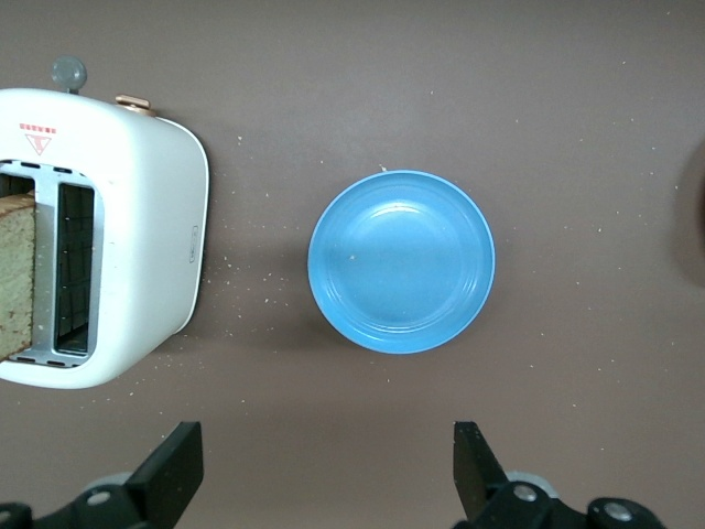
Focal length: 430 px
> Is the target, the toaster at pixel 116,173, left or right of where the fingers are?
left
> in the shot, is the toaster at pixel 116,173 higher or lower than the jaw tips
higher
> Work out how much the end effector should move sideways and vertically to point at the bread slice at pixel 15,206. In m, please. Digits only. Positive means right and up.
(-0.221, 0.094)
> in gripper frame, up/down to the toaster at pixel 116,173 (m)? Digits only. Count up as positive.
0.117
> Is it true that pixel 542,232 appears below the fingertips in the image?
no
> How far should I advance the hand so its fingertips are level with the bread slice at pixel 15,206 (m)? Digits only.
0.132
